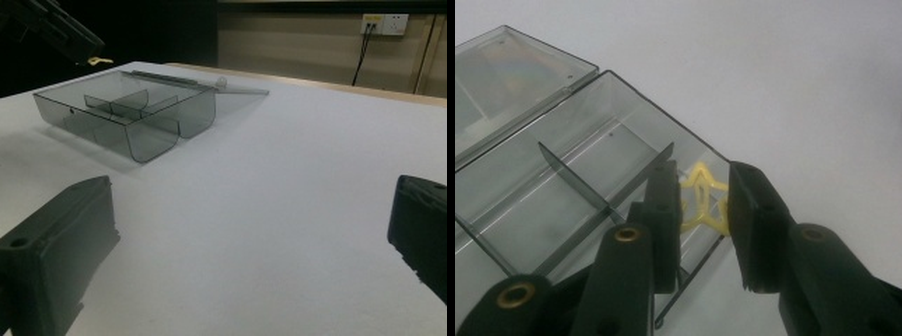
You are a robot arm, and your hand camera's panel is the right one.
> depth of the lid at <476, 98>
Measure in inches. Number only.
8.5
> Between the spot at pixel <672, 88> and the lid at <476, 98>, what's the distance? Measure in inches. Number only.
5.8
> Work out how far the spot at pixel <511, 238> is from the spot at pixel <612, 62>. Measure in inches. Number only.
6.3
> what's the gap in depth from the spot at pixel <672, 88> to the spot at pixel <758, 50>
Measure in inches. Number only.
1.8
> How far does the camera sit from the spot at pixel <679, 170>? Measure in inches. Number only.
8.6
